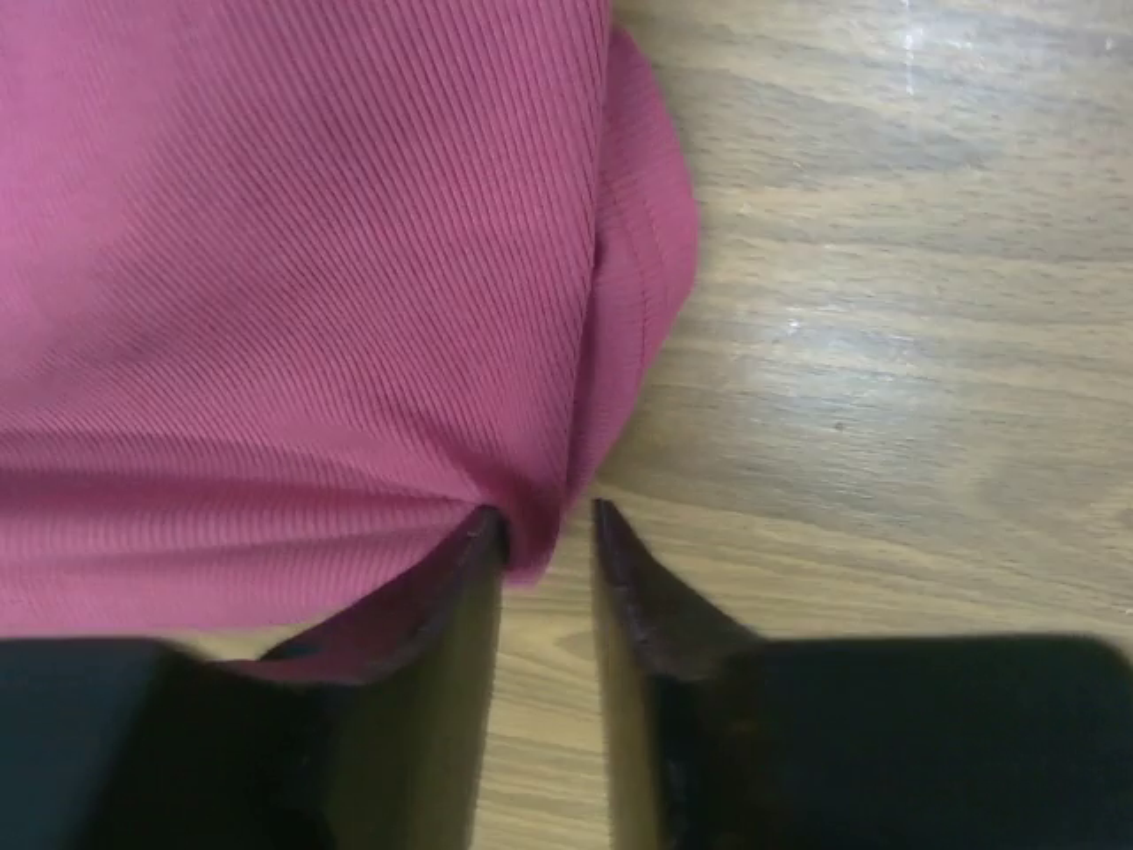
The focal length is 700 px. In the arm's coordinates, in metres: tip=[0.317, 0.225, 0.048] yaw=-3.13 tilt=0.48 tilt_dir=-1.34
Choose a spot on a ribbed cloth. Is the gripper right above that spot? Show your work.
Ribbed cloth: at (347, 261)
Spot straight below the gripper: (548, 508)
Offset right in the image ≈ -0.037 m
Offset up in the image ≈ 0.053 m
Image right, in the arm's axes = (cos(yaw), sin(yaw)) = (cos(-3.13), sin(-3.13)) = (-1.000, -0.012)
Image up, in the arm's axes = (-sin(yaw), cos(yaw)) = (0.012, -1.000)
Move = offset right * image right + offset up * image up = -0.037 * (-1.000, -0.012) + 0.053 * (0.012, -1.000) = (0.038, -0.053) m
Target = tip + move = (0.317, 0.225) + (0.038, -0.053) = (0.355, 0.172) m
Length of the move = sqrt(0.038^2 + (-0.053)^2) = 0.065 m
Lined up (within 0.02 m)? 0.065 >= 0.02, so no
